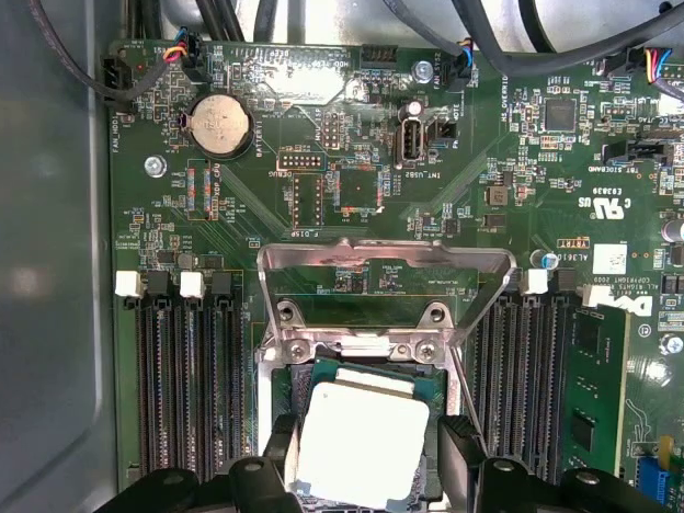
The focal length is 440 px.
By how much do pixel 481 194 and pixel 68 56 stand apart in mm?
138

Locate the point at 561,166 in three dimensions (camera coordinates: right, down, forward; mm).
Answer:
(82, -34, 162)

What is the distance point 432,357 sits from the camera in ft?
0.520

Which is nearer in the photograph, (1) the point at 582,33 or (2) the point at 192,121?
(2) the point at 192,121

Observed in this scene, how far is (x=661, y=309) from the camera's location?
0.166 meters

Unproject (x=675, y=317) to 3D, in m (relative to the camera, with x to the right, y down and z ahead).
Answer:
(0.130, 0.024, 0.167)

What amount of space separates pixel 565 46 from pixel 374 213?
10.2cm

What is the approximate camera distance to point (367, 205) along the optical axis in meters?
0.159

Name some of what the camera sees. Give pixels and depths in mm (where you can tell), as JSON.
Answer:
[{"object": "load plate", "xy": [378, 251]}, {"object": "green motherboard", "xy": [356, 193], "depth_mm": 159}]

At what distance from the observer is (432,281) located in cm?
16.2

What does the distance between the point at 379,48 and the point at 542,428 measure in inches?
6.01

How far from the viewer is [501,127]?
0.160m

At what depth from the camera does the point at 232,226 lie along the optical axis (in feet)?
0.517

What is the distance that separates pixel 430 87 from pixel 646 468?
6.65 inches

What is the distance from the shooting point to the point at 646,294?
0.166 m

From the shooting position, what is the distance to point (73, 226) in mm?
138
